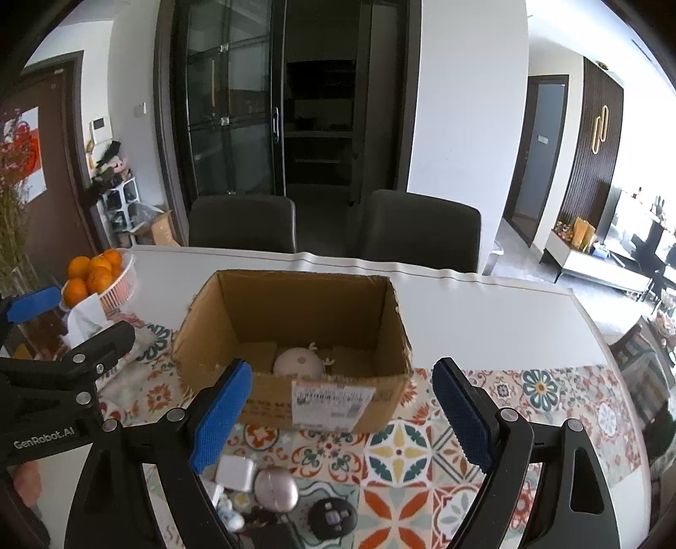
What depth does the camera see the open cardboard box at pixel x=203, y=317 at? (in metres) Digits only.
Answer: 0.284
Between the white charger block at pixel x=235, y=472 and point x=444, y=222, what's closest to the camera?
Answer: white charger block at pixel x=235, y=472
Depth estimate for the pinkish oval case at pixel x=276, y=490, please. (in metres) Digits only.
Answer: 0.219
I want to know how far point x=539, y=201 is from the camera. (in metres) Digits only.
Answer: 2.482
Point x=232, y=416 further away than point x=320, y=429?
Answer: No
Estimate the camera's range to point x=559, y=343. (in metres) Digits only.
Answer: 0.419
